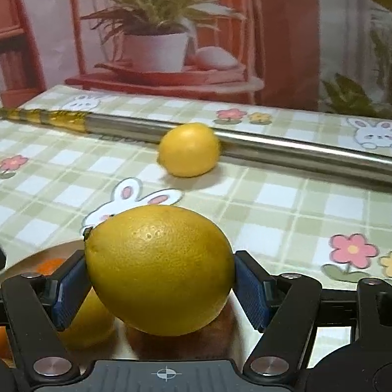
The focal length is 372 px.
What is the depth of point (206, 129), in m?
0.365
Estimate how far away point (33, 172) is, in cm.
43.9
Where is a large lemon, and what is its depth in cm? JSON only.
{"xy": [158, 268], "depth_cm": 12.1}
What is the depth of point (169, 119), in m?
0.512
